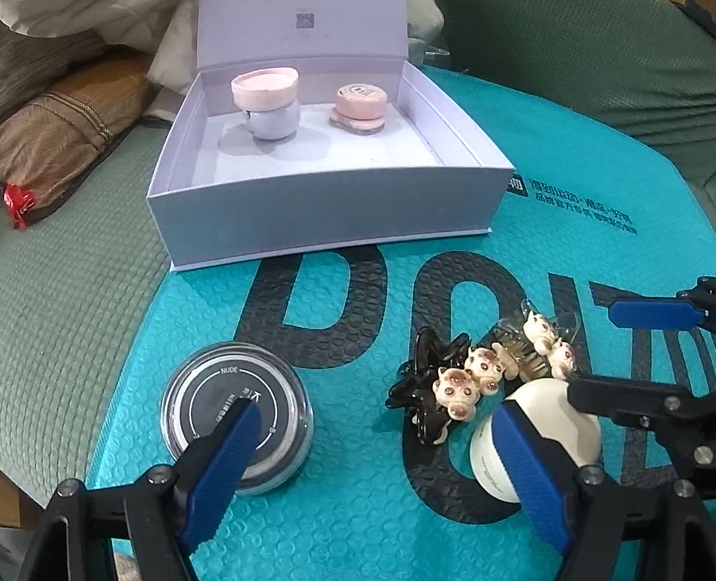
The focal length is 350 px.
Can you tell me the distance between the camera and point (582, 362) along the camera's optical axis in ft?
0.633

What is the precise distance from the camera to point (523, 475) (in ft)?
0.270

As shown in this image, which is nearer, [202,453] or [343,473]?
[202,453]

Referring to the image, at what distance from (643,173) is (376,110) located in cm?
40.2

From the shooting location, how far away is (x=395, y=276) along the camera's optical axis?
0.736ft

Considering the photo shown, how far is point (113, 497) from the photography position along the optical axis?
0.200ft

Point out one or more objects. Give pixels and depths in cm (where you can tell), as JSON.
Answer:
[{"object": "black-lidded round jar", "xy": [200, 398], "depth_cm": 13.1}, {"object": "white jar", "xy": [561, 415]}, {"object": "green quilted sofa", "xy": [42, 308]}, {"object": "pink-lidded jar", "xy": [267, 103], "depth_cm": 26.2}, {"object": "clear bear clip", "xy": [543, 338]}, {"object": "lilac gift box", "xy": [331, 223], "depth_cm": 21.1}]

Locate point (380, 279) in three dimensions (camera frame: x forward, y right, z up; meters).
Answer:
(0.222, 0.014, 0.007)

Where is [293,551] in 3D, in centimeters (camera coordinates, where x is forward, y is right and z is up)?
(12.6, -3.1, -11.9)

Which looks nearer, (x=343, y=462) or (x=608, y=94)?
(x=343, y=462)

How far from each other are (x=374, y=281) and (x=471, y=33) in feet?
1.647

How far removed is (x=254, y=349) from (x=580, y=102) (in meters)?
0.633

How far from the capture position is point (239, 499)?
0.453ft

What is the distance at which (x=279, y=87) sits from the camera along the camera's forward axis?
0.851ft

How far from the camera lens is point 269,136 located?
29.4 cm

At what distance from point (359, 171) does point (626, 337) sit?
225 millimetres

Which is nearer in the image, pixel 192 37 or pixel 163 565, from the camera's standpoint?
pixel 163 565

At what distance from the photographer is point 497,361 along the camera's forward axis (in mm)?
154
